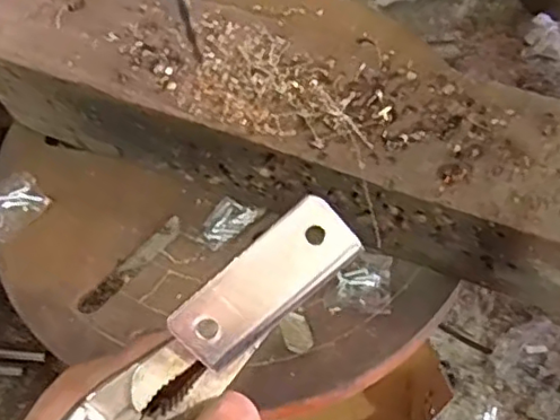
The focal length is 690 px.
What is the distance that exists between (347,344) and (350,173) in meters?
0.10

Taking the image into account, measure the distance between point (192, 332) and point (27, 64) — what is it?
0.24m

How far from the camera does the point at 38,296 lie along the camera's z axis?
0.42 meters

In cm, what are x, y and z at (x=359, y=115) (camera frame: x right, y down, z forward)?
(4.2, -4.9, 35.7)

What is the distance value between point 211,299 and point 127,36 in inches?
9.20

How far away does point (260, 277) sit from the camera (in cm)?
20.7

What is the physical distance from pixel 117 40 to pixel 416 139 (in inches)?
6.93

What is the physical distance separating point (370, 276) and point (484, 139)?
0.10m

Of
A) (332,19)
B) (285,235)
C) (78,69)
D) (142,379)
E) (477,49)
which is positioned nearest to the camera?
(285,235)

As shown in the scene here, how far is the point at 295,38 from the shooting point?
1.249ft

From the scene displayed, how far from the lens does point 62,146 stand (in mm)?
471

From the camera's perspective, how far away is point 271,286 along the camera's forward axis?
20.7 centimetres

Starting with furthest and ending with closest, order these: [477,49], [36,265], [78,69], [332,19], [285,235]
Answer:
1. [477,49]
2. [332,19]
3. [36,265]
4. [78,69]
5. [285,235]

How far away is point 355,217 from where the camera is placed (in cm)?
37.7

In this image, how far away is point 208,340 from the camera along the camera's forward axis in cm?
20.8

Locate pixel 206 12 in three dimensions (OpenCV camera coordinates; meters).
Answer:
(-0.041, -0.111, 0.396)

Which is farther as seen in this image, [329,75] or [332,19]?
[332,19]

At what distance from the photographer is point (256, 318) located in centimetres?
20.8

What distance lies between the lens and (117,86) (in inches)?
14.84

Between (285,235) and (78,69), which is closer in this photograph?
(285,235)

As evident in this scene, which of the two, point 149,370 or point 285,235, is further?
point 149,370

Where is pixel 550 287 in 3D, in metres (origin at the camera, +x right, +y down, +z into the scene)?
(0.144, 0.041, 0.353)

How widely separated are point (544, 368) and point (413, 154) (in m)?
0.64
